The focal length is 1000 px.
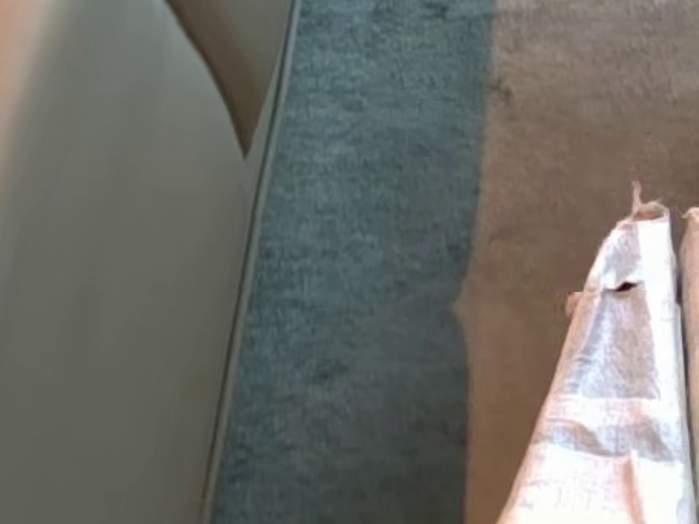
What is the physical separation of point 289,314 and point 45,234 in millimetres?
406

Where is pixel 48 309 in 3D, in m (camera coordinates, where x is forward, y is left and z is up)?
(0.397, 0.107, -0.018)

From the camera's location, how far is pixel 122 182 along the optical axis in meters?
0.46

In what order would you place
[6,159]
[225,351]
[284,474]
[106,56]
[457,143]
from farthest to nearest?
[457,143] > [284,474] > [225,351] > [106,56] > [6,159]

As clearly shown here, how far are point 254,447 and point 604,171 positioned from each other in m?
0.35

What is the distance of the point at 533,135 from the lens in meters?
0.82

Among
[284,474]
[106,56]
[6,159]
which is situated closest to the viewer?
[6,159]

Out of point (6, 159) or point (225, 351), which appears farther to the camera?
point (225, 351)

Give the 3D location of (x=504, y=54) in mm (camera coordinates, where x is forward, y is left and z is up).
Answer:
(870, -136, 181)

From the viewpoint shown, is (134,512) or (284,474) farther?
(284,474)

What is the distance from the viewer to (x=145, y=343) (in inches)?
18.91

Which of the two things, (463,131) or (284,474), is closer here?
(284,474)

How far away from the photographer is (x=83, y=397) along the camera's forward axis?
16.75 inches

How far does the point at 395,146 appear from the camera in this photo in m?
0.85

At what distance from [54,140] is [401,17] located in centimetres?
55.5

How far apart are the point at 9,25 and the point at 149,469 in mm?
200

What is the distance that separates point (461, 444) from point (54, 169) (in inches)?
15.74

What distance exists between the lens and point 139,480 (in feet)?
1.54

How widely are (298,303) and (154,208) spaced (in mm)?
315

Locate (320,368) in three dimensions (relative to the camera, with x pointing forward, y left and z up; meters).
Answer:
(0.768, 0.019, -0.080)

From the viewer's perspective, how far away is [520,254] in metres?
0.78

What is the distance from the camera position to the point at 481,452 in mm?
710

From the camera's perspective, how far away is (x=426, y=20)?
902 millimetres
